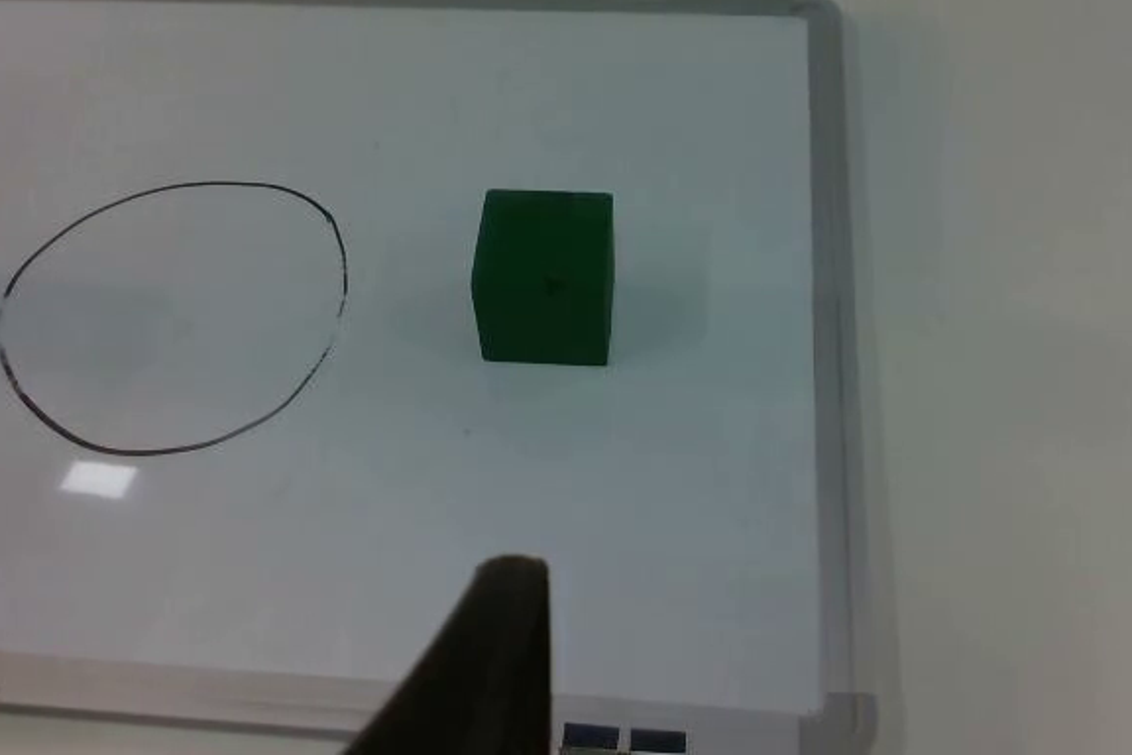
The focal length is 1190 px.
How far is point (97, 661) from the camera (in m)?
0.40
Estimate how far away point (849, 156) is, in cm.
53.6
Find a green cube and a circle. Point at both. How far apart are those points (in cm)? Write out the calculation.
Green cube: at (545, 242), depth ≈ 43.4 cm
Circle: at (177, 313), depth ≈ 49.2 cm
Gap across the image ≈ 15.5 cm
Depth gap = 49.2 - 43.4 = 5.8 cm
Distance = √(gap across the image² + depth gap²) = √(15.5² + 5.8²) = 16.5 cm
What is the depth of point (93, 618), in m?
0.41
